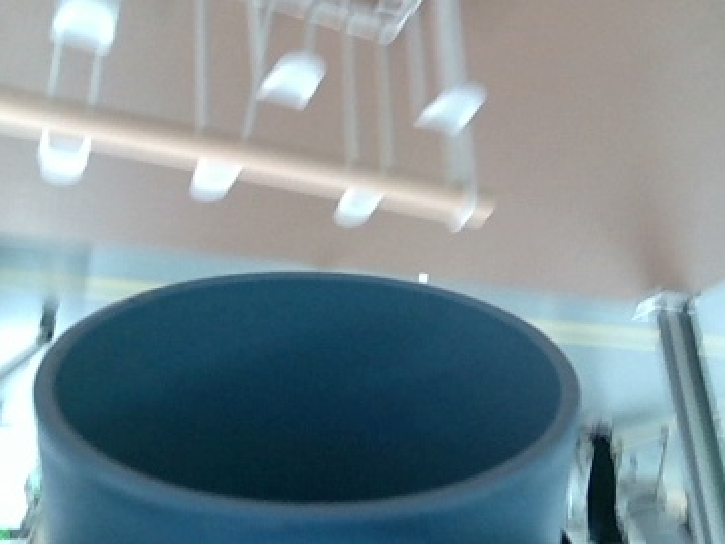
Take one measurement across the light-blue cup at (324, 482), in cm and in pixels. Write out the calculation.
Physical size ≈ 6.5 cm
Edge pixels: (43, 482), (564, 482)
Size in pixels = 564 - 43 = 521 px
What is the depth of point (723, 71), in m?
0.569
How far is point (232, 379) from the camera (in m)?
0.138
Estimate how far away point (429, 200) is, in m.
0.365
